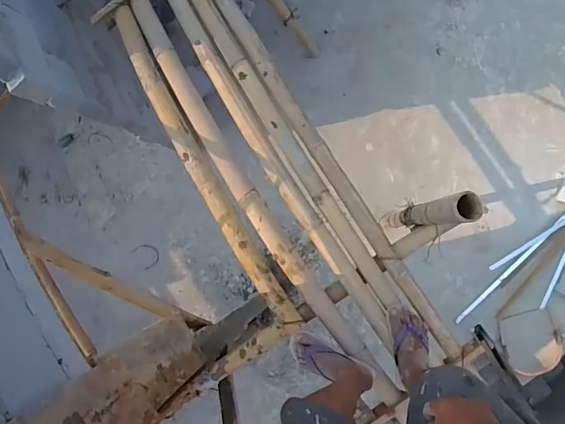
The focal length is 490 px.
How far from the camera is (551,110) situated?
107.34 inches

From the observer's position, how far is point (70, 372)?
2.726 ft

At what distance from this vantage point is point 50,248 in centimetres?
107.4

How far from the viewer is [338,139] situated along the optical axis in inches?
118.22

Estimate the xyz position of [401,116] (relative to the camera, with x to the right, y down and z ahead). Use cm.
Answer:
(67.4, -55.9, 276.4)

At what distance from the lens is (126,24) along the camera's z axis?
140.0 cm

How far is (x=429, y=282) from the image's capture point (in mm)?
2809

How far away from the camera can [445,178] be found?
2.83 metres

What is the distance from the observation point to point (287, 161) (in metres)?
1.37

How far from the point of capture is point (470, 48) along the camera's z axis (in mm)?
2868
